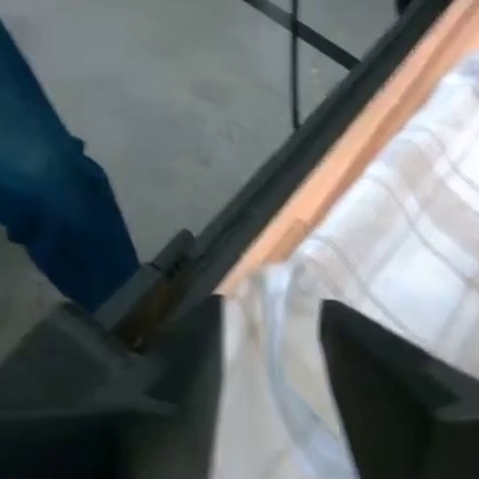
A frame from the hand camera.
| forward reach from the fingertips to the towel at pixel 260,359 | 1.6 inches |
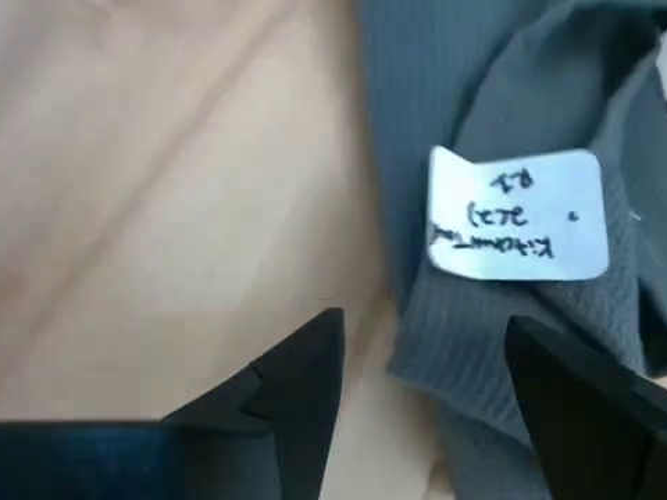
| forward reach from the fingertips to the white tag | 1.7 inches |
